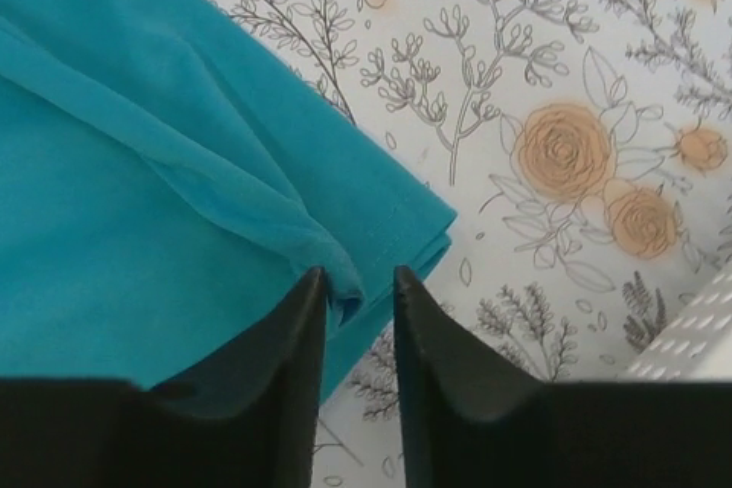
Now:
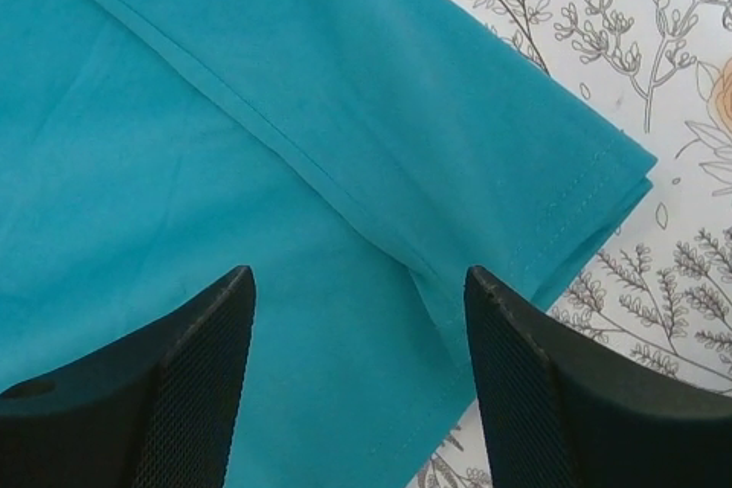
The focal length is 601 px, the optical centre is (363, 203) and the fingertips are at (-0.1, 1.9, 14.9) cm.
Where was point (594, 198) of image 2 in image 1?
[390, 253]
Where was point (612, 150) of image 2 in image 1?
[412, 203]
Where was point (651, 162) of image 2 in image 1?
[452, 215]
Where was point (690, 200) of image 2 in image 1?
[493, 256]
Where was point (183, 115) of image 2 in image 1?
out of view
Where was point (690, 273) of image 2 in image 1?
[492, 332]
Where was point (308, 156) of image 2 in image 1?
[87, 203]
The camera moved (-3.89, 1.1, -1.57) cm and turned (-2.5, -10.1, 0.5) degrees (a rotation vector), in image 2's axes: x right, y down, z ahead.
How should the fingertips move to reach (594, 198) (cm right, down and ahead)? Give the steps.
Same point in image 1: (390, 253)
Lens distortion: small
Without the rotation = (390, 253) rotated by (2.5, 10.1, -0.5) degrees = (498, 227)
Shift in x = 498 - 594 = -96 px
Pixels from centre = 498 - 363 = 135 px
Depth = (focal length * move right - pixels from centre * move ahead) / shift = (601 * (-3.89) - 135 * (-1.57)) / (-96) = (-2337.89 - (-211.95)) / (-96) = -2125.94 / (-96) = 22.1 cm
Right of the camera = (x - centre x) * depth / focal length = (594 - 363) * 22.1 / 601 = 8.5 cm
Down from the camera = (y - centre y) * depth / focal length = (198 - 203) * 22.1 / 601 = -0.2 cm
From the fingertips = (right, down, depth) - fingertips = (8.5, -0.2, 22.1) - (-0.1, 1.9, 14.9) = (8.6, -2.1, 7.2) cm
Would closing now pinch that exact spot? no
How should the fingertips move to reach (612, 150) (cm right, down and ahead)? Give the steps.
Same point in image 1: (412, 203)
Lens distortion: small
Without the rotation = (412, 203) rotated by (2.5, 10.1, -0.5) degrees = (521, 175)
Shift in x = 521 - 612 = -91 px
Pixels from centre = 521 - 363 = 158 px
Depth = (focal length * move right - pixels from centre * move ahead) / shift = (601 * (-3.89) - 158 * (-1.57)) / (-91) = (-2337.89 - (-248.06)) / (-91) = -2089.83 / (-91) = 23.0 cm
Right of the camera = (x - centre x) * depth / focal length = (612 - 363) * 23.0 / 601 = 9.5 cm
Down from the camera = (y - centre y) * depth / focal length = (150 - 203) * 23.0 / 601 = -2.0 cm
From the fingertips = (right, down, depth) - fingertips = (9.5, -2.0, 23.0) - (-0.1, 1.9, 14.9) = (9.6, -3.9, 8.1) cm
Would closing now pinch that exact spot? no
